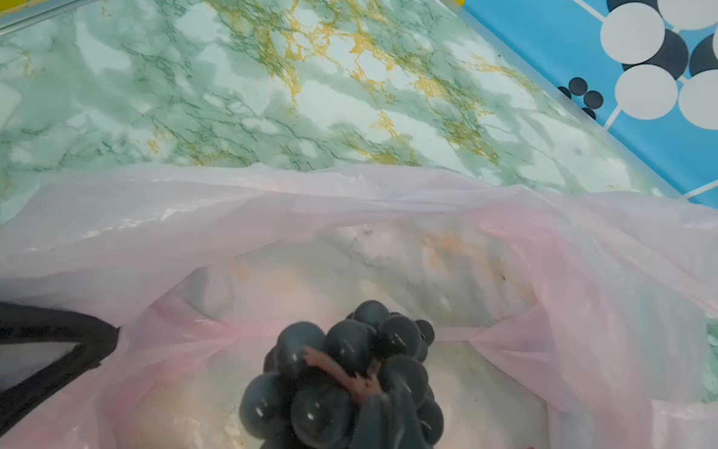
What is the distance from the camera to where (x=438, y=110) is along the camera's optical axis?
14.99 inches

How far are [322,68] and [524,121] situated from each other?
8.01 inches

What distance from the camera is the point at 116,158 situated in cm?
31.8

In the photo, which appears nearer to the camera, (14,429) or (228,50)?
(14,429)

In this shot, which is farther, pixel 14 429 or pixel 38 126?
pixel 38 126

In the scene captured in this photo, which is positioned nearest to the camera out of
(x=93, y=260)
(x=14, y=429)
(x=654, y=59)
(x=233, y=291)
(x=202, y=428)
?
(x=93, y=260)

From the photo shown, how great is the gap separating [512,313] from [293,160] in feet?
0.681

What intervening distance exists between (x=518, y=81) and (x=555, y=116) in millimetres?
51

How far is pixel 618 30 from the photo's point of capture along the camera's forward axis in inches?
14.49

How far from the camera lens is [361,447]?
7.5 cm

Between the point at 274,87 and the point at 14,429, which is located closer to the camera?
the point at 14,429

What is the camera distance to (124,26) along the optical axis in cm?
36.6

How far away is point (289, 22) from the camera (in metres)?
0.397

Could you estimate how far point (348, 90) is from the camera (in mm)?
375

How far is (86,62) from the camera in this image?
34.6 centimetres

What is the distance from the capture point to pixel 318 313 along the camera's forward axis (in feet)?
0.970

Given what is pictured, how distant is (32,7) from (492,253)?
46.9 cm

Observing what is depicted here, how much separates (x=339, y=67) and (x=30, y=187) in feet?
0.847

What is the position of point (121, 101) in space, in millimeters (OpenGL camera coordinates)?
(-193, 96, -337)

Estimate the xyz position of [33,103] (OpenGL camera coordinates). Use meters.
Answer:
(-0.253, 0.090, -0.325)

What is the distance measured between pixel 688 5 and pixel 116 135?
1.588 ft

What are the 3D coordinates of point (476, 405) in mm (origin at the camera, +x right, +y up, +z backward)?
(82, -115, -288)

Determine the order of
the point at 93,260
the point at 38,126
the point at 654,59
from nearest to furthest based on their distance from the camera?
the point at 93,260, the point at 38,126, the point at 654,59
